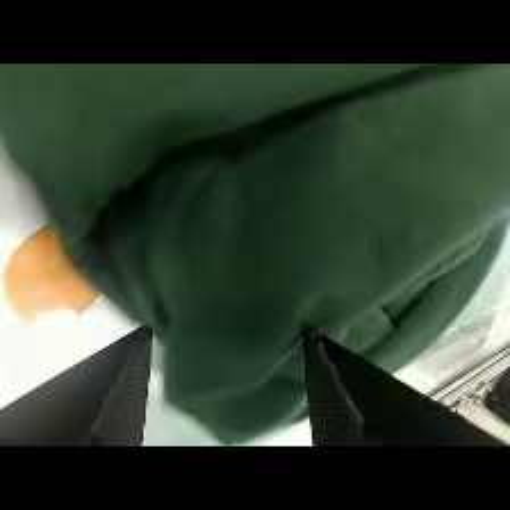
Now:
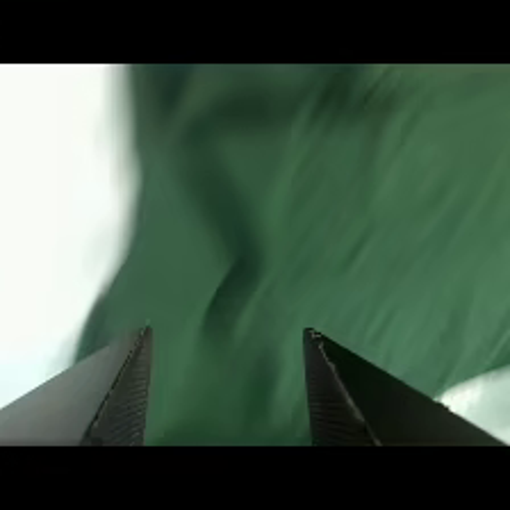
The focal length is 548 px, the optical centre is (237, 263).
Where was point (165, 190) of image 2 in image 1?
out of view
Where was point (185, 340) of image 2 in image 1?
out of view
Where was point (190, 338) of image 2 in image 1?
out of view
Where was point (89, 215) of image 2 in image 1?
out of view
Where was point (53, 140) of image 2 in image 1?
out of view
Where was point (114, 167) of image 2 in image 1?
out of view
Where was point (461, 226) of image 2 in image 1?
out of view
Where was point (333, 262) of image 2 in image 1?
out of view
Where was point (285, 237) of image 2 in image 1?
out of view
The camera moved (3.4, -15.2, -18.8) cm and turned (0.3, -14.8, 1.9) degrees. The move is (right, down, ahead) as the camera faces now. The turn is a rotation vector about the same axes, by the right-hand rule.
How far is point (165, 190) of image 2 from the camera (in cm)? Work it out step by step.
Match in image 1: out of view, so can't triangulate
Depth by eye ≈ 30.4 cm
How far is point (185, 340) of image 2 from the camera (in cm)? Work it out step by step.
Match in image 1: out of view, so can't triangulate
Depth by eye ≈ 34.7 cm
